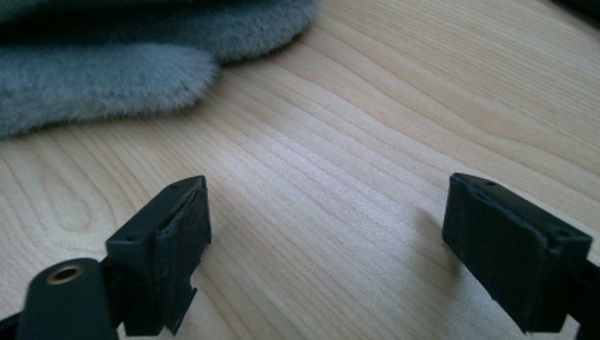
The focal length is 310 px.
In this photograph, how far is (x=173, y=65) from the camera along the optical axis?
0.361 feet

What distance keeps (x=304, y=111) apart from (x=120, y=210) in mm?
78

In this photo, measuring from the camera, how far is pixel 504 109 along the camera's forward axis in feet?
0.421

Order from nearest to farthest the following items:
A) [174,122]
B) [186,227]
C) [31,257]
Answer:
[186,227]
[31,257]
[174,122]

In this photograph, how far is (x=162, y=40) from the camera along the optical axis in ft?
0.401

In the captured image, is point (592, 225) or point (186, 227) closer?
point (186, 227)

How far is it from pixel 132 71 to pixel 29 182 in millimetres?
57

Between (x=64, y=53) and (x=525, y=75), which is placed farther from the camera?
(x=525, y=75)

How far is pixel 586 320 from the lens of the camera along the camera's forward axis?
54 millimetres

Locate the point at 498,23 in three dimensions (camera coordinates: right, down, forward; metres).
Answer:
(0.102, -0.075, 0.155)

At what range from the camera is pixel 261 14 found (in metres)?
0.128

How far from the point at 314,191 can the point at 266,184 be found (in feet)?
0.058

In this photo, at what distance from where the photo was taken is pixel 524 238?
6.2 centimetres

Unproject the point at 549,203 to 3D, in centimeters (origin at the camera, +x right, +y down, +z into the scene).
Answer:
(8.8, 1.2, 10.8)

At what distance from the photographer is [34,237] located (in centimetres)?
10.2

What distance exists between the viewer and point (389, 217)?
0.105 m

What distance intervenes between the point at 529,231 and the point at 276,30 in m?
0.115
